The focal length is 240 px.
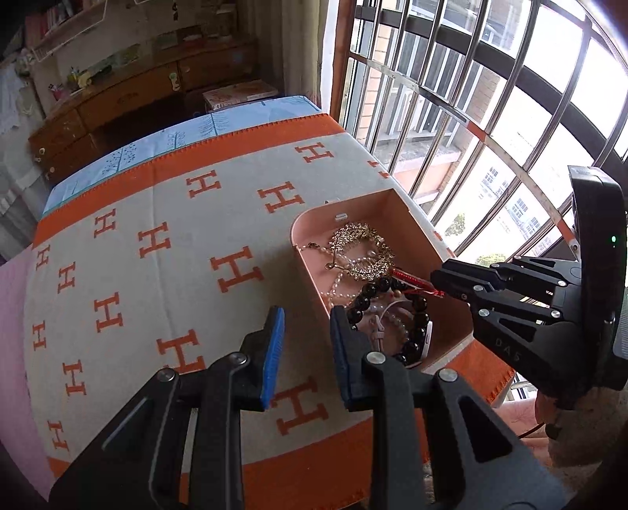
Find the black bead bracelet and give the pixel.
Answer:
(419, 314)

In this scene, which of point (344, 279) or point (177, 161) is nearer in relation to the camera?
point (344, 279)

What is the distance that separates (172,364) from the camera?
0.610ft

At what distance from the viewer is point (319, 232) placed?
26.3 cm

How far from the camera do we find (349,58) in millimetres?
680

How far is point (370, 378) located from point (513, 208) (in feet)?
1.869

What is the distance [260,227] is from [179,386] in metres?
0.224

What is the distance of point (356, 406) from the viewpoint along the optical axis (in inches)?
2.53

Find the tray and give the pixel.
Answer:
(309, 271)

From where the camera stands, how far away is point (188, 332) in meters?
0.205

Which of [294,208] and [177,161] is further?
[177,161]

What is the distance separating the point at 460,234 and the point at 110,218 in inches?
31.80

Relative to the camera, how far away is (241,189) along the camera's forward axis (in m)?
0.308

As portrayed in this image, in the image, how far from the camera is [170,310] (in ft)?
0.706

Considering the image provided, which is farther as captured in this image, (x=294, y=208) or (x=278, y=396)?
(x=294, y=208)

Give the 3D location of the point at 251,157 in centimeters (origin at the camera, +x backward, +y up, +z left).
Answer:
(-34.6, 13.4, 8.5)

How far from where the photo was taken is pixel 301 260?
0.205m

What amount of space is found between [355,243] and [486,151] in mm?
437

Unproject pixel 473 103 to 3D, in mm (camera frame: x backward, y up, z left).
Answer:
(-390, 333, -388)
